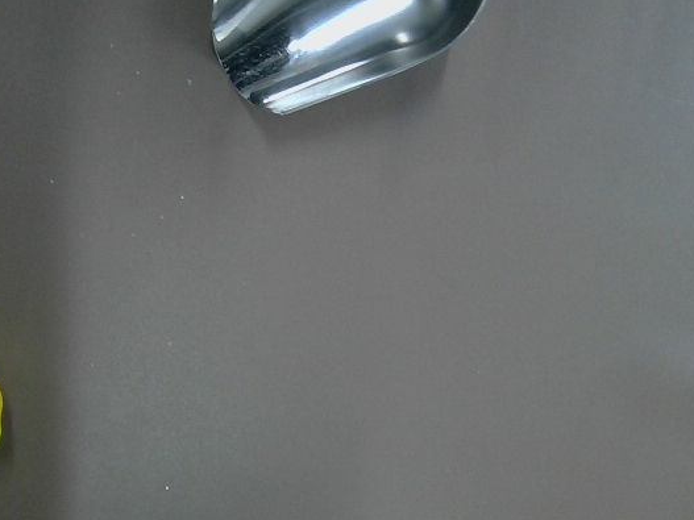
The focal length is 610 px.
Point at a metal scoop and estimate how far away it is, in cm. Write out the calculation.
Pixel: (302, 40)
Endpoints: (215, 44), (451, 44)
Apparent span = 451 − 215 = 236 px
Physical span ≈ 12.2 cm
Distance from the camera = focal length × physical span / apparent span = 610 × 12.2 / 236 = 31.5 cm
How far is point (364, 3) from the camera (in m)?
0.31
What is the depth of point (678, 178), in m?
0.38
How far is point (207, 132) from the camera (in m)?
0.34
